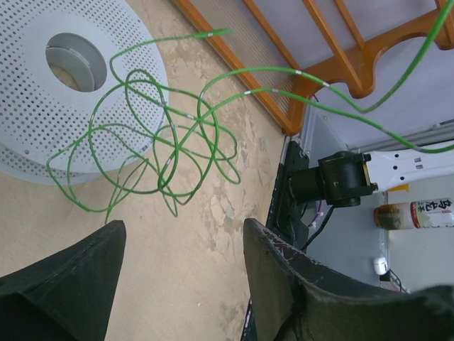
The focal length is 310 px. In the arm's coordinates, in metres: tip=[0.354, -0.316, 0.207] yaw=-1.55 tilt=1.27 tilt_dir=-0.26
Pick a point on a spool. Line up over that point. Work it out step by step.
Spool: pixel (2, 40)
Going straight down, the gripper lands at: (52, 248)
Error right in the picture ≈ -0.082 m
Error up in the picture ≈ 0.142 m
Picture right, in the arm's axes = (cos(yaw), sin(yaw)) = (cos(-1.55), sin(-1.55)) = (0.021, -1.000)
Picture up, in the arm's axes = (-sin(yaw), cos(yaw)) = (1.000, 0.021)
Move = error right × picture right + error up × picture up = -0.082 × (0.021, -1.000) + 0.142 × (1.000, 0.021) = (0.140, 0.085) m
Goal = tip + move = (0.354, -0.316) + (0.140, 0.085) = (0.494, -0.231) m
Length of the move = √(0.140² + 0.085²) = 0.164 m
Lined up before the move (within 0.02 m)? 0.164 ≥ 0.02, so no
